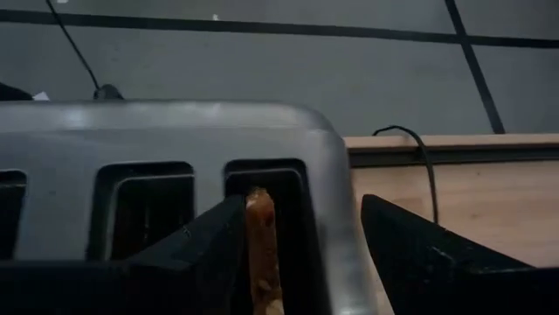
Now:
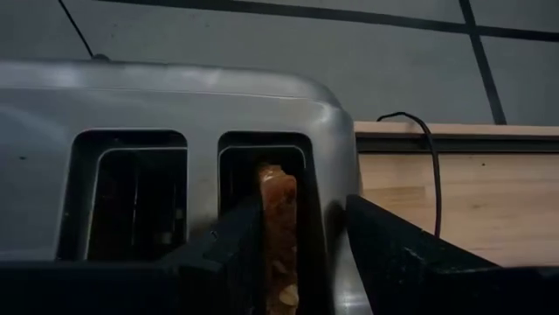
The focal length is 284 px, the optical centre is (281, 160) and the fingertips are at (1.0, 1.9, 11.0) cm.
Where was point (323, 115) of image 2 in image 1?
[317, 140]
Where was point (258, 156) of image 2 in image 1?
[258, 179]
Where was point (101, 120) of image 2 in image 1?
[116, 155]
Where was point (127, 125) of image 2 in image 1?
[139, 159]
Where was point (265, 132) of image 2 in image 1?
[264, 159]
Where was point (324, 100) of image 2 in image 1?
[318, 126]
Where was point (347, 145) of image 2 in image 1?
[339, 167]
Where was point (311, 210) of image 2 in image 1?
[306, 228]
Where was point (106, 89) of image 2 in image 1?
[118, 128]
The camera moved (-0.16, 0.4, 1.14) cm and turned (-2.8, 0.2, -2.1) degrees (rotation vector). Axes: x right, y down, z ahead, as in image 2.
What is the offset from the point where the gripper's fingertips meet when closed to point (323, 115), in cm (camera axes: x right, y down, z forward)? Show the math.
Same point in image 1: (317, 140)
Lens distortion: small, but the point shifts too little to triangulate reliably
Depth ≈ 11.3 cm
Right of the camera = (x − centre x) × depth ÷ focal length = (323 − 281) × 11.3 ÷ 284 = 1.7 cm
Down from the camera = (y − centre y) × depth ÷ focal length = (115 − 160) × 11.3 ÷ 284 = -1.8 cm
Offset = (right, down, depth) − fingertips = (1.7, -1.8, 11.3) − (1.0, 1.9, 11.0) = (0.7, -3.7, 0.3) cm
If I closed now, would that point be between the fingertips? no
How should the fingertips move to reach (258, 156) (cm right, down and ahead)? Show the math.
Same point in image 1: (258, 179)
Lens distortion: small
With the camera's turn undone = (258, 179) rotated by (2.8, -0.2, 2.1) degrees = (257, 164)
Shift in y = 164 − 156 = 8 px, too small to triangulate
Depth ≈ 10.5 cm
Right of the camera = (x − centre x) × depth ÷ focal length = (258 − 281) × 10.5 ÷ 284 = -0.9 cm
Down from the camera = (y − centre y) × depth ÷ focal length = (156 − 160) × 10.5 ÷ 284 = -0.1 cm
Offset = (right, down, depth) − fingertips = (-0.9, -0.1, 10.5) − (1.0, 1.9, 11.0) = (-1.9, -2.0, -0.5) cm
If I closed now, would that point be between the fingertips? no
